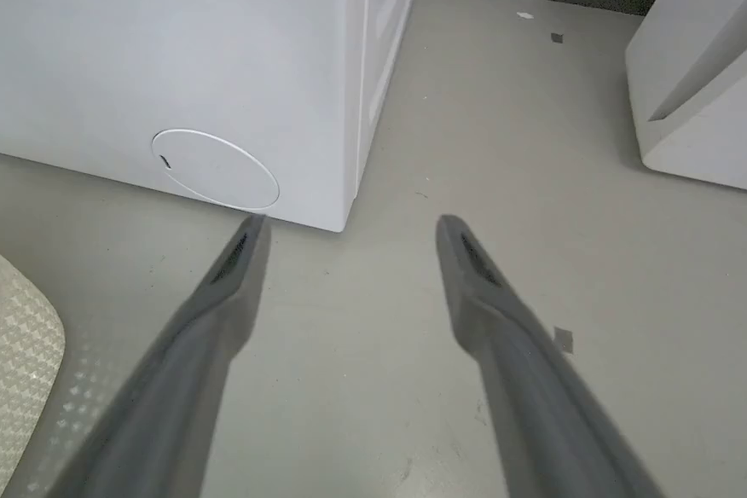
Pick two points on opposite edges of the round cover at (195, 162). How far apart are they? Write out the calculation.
True span ~ 11.4 cm
Endpoints: (151, 144), (278, 196)
Span in the image = sqrt((278 - 151)**2 + (196 - 144)**2) = 137 px
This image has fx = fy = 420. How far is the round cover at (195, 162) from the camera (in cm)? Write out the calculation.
Depth = focal length * true span / span in the image = 420 * 11.4 / 137 = 34.9 cm
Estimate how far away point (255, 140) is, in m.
0.31
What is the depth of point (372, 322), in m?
0.38
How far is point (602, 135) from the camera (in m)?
0.51
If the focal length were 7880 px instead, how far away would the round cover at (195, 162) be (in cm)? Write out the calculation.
Depth = focal length * true span / span in the image = 7880 * 11.4 / 137 = 655.7 cm
